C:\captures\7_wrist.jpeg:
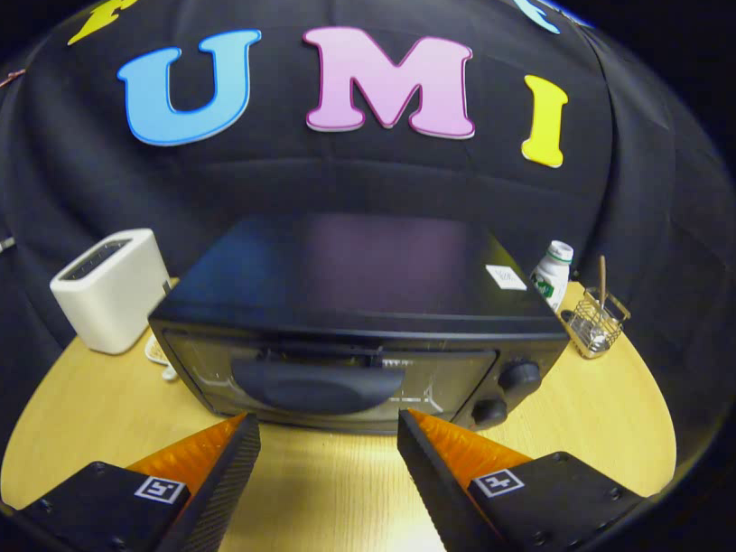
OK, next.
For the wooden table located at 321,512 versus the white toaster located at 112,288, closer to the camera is the wooden table.
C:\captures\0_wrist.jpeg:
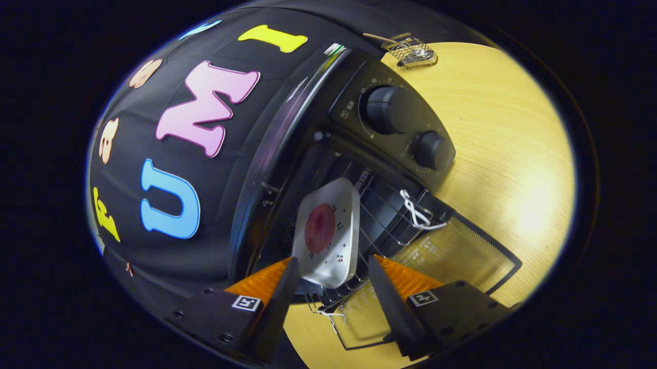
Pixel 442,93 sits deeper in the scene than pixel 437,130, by 0.08 m.
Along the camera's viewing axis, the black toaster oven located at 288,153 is 0.09 m out.
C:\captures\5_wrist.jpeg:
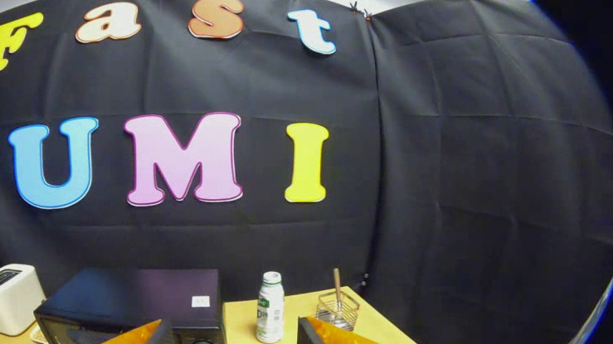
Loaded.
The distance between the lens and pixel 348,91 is 1.18 m.
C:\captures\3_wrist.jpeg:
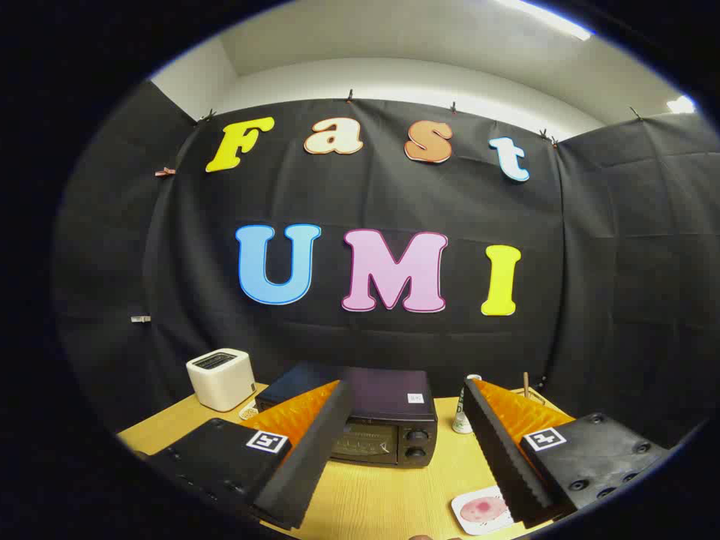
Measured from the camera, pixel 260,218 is 0.86 m away.
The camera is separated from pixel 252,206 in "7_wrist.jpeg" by 0.63 m.
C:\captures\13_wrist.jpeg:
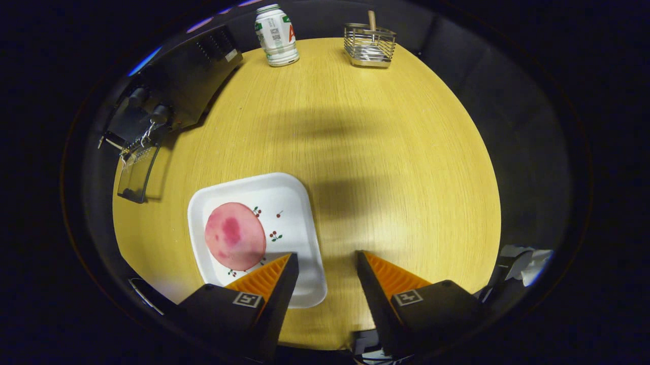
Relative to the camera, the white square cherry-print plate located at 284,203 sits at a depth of 0.16 m.
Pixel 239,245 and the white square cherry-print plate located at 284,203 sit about 0.08 m from each other.
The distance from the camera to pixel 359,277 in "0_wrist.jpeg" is 0.18 m.
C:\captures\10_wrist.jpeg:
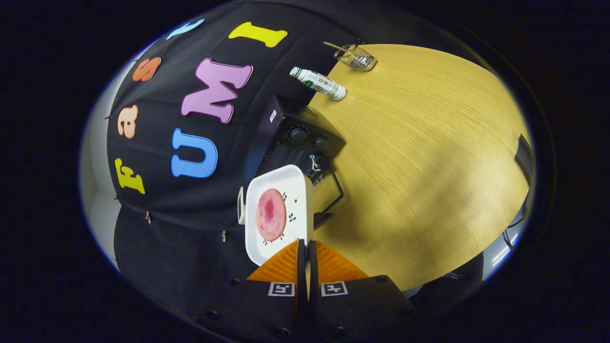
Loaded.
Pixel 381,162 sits 0.30 m from the camera.
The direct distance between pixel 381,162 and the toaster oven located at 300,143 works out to 0.18 m.
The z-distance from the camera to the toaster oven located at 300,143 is 0.35 m.
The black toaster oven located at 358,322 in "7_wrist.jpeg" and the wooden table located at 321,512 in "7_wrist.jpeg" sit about 0.22 m from each other.
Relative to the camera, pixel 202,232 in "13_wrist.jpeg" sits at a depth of 0.16 m.
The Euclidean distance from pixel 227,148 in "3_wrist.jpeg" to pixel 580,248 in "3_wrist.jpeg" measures 1.75 m.
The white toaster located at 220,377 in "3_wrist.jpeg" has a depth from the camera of 0.51 m.
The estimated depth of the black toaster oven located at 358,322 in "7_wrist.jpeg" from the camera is 0.19 m.
